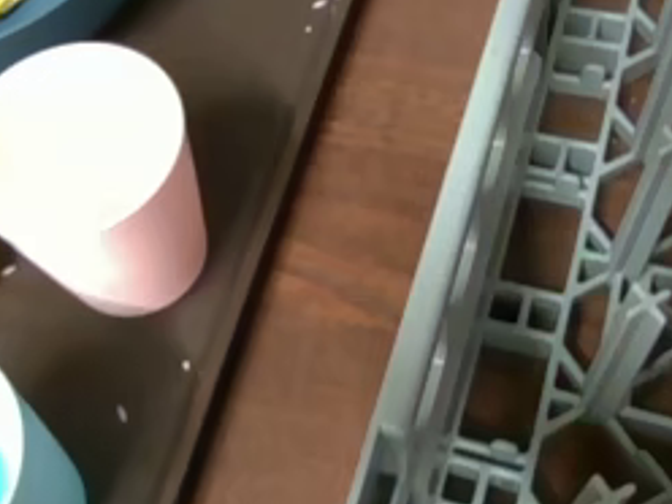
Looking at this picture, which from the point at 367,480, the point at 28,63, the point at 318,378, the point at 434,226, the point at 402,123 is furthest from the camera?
the point at 402,123

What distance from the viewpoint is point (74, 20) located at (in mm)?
377

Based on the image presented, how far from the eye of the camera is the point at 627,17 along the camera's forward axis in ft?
1.217

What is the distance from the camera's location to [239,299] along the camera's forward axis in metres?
0.336

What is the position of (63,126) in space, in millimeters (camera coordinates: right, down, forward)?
(-97, -45, 313)

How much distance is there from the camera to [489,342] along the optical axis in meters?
0.319

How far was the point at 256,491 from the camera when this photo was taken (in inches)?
12.11

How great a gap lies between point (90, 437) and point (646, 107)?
0.779 feet

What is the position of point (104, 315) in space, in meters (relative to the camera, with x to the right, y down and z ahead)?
(-0.092, 0.025, 0.344)

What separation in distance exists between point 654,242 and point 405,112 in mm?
127

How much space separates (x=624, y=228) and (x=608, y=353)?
0.058 metres

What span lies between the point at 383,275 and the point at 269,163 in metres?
0.070

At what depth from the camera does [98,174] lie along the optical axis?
330 millimetres

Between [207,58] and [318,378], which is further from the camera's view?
[207,58]

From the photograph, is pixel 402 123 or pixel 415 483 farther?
pixel 402 123

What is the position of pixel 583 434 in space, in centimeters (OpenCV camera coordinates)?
(8.3, 6.2, 29.5)

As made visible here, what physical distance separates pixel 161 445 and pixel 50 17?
181mm

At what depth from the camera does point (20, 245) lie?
275 millimetres

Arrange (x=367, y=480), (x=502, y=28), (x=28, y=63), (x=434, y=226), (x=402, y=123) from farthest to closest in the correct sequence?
(x=402, y=123) → (x=28, y=63) → (x=502, y=28) → (x=434, y=226) → (x=367, y=480)

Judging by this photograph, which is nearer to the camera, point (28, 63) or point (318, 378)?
point (28, 63)

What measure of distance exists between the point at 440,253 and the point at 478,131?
0.040 meters

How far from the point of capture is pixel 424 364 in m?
0.221

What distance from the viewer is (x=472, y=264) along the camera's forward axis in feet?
0.881
